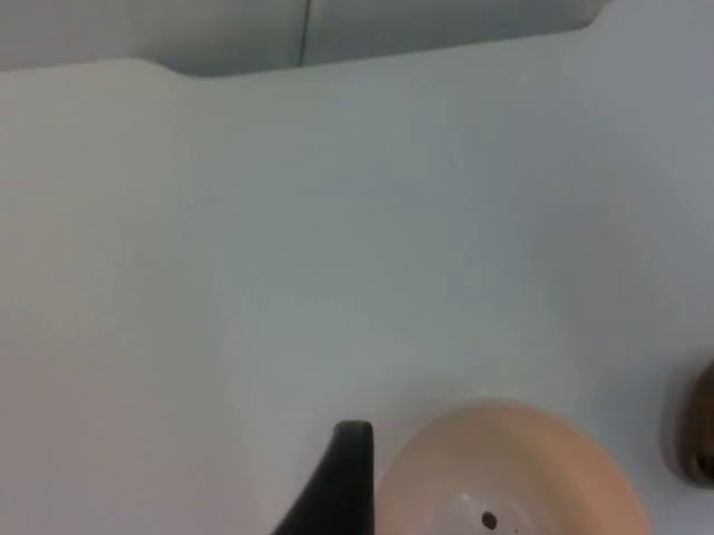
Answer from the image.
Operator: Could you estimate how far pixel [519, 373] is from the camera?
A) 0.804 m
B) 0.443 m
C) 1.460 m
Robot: B
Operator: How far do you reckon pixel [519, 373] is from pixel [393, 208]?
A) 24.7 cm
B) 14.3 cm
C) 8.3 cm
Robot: B
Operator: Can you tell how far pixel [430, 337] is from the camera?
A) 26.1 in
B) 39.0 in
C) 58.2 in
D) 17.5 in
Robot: D
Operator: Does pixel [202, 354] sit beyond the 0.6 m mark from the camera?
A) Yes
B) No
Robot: B
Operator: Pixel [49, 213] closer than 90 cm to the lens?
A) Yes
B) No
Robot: A
